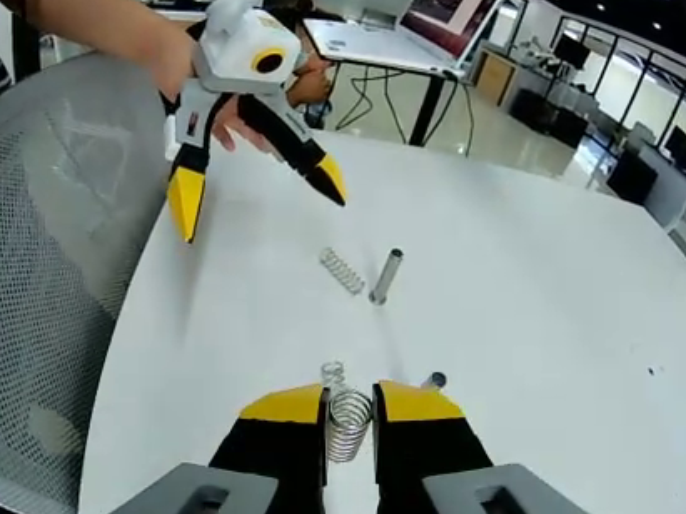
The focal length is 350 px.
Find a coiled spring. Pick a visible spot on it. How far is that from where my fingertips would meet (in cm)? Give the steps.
Where the fingertips would meet: at (348, 395), depth ≈ 12.5 cm
Coiled spring: at (349, 279), depth ≈ 32.3 cm
Forward = object depth − fingertip depth = 32.3 − 12.5 = 19.8 cm
Right of the fingertips ≈ 0.7 cm
Down from the fingertips ≈ -1.9 cm
Distance = √(forward² + right² + down²) = √(19.8² + 0.7² + (-1.9)²) = 19.9 cm
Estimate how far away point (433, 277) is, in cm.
35.6
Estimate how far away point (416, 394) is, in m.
0.098
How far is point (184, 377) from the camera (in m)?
0.216
